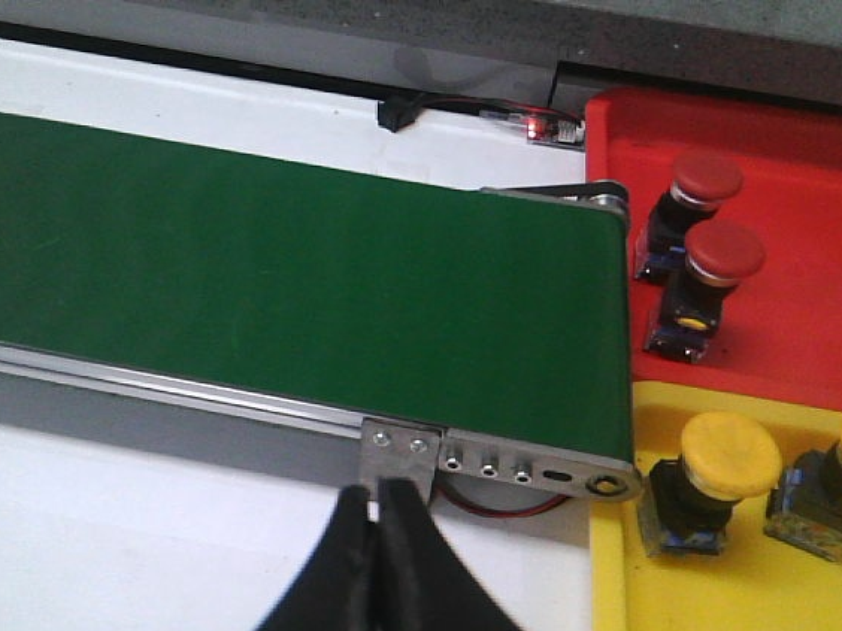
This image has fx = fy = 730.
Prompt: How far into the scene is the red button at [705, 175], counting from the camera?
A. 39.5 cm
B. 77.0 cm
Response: A

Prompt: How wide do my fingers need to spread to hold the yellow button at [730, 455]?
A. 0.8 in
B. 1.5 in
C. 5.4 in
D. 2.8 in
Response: B

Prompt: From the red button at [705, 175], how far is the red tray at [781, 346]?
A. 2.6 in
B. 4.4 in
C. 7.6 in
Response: B

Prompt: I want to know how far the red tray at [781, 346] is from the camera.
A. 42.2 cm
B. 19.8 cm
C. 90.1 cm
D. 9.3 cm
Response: A

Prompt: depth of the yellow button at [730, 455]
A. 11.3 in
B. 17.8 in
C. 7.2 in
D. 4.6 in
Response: A

